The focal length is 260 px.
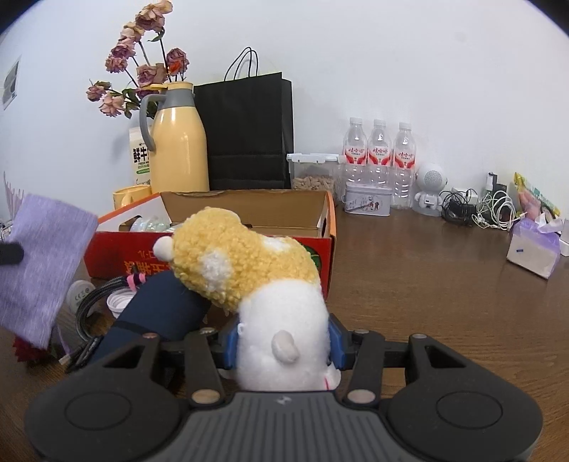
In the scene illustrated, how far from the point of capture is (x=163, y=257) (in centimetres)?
13.6

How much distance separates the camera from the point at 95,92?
1.706ft

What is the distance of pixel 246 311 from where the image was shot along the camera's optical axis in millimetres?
125

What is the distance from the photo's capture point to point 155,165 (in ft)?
1.646

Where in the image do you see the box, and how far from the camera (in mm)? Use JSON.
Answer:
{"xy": [320, 245], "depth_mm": 234}

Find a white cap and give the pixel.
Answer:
(119, 302)

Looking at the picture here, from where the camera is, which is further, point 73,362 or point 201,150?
point 201,150

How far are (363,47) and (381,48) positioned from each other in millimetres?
49

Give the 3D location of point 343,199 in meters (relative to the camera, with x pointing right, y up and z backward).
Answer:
(0.137, 0.133, -0.602)

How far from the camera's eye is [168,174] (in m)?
0.508

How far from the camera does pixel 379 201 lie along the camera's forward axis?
0.550 m

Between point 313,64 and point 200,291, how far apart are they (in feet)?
2.234

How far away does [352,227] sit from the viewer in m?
0.484

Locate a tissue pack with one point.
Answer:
(533, 249)

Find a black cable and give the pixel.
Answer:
(89, 302)

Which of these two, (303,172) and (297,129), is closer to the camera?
(303,172)

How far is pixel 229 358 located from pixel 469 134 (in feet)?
2.530

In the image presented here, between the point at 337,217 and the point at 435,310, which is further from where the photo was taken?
the point at 337,217

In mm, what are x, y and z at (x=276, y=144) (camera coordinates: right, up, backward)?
(-18, 257, -568)

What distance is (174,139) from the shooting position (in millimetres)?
482

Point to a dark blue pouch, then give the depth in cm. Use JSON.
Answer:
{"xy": [160, 306], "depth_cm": 17.6}

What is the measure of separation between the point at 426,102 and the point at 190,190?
24.80 inches
